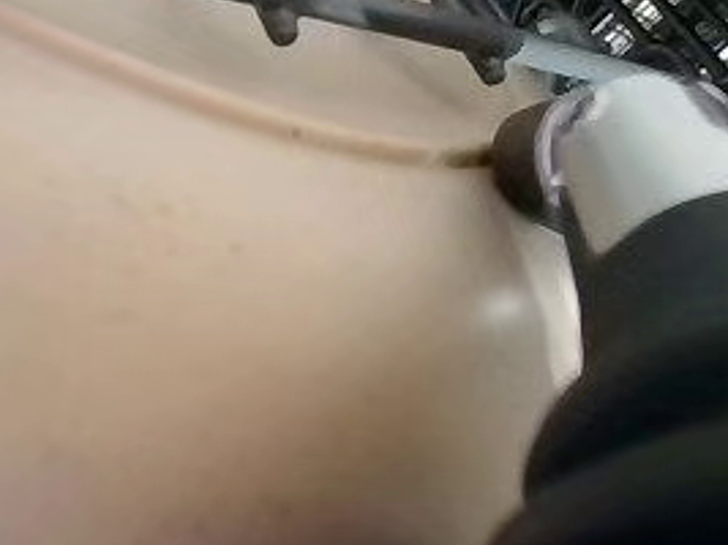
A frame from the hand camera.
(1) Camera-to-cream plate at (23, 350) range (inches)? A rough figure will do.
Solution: ~3 inches
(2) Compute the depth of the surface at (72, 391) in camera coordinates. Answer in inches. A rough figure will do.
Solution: ~3 inches
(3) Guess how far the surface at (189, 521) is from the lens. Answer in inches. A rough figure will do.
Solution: ~3 inches
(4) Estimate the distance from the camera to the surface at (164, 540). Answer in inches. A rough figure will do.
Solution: ~3 inches
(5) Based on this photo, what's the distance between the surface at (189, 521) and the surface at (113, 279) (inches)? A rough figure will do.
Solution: ~1 inch
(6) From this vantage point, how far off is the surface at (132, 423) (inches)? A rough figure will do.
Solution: ~3 inches
